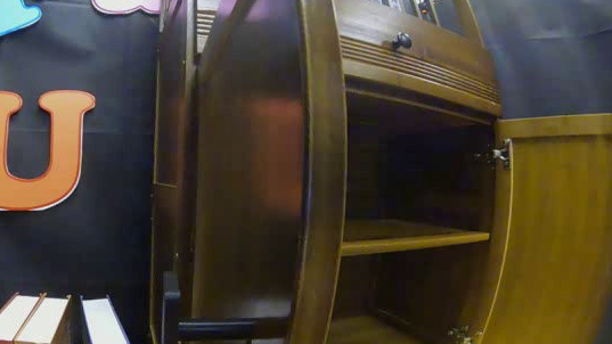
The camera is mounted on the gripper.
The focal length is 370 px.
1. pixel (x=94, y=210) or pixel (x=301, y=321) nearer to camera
pixel (x=301, y=321)
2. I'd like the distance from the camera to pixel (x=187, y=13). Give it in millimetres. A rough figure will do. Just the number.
340
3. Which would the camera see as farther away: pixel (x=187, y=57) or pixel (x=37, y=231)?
pixel (x=37, y=231)
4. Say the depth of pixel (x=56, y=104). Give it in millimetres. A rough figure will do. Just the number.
618
